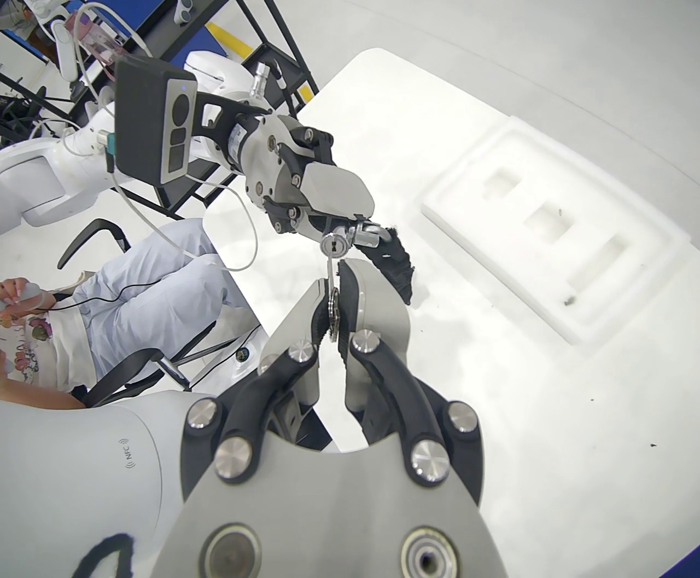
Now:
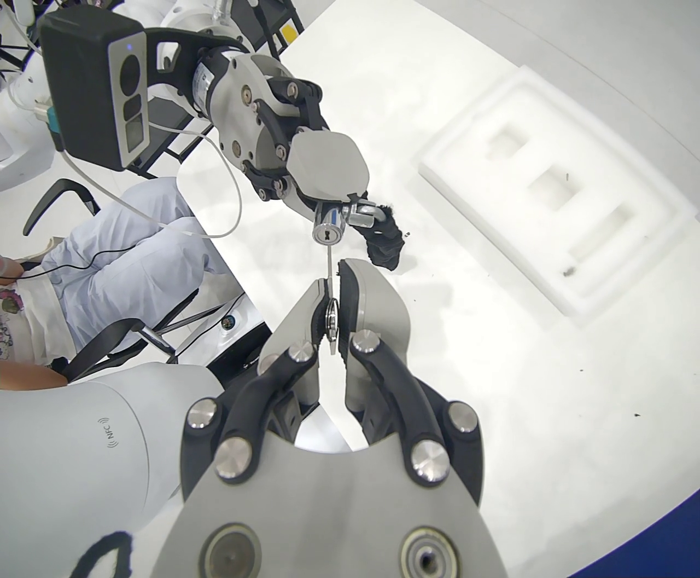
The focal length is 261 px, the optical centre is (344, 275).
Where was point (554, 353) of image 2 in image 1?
[563, 382]
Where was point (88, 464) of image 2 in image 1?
[107, 483]
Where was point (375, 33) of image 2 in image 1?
[381, 94]
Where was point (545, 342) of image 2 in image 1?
[553, 372]
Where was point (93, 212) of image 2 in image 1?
[123, 249]
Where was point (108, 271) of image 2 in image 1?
[133, 303]
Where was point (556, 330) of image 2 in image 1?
[563, 359]
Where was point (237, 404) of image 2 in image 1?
on the gripper
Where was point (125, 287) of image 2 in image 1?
[148, 318]
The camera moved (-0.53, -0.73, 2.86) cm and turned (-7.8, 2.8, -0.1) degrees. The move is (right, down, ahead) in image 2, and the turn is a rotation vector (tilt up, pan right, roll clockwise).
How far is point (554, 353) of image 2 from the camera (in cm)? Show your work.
In image 1: (563, 382)
Lens distortion: too large to triangulate
Depth ~ 35.5 cm
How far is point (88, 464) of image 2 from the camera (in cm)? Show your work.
In image 1: (107, 483)
Lens distortion: too large to triangulate
Depth ~ 24.9 cm
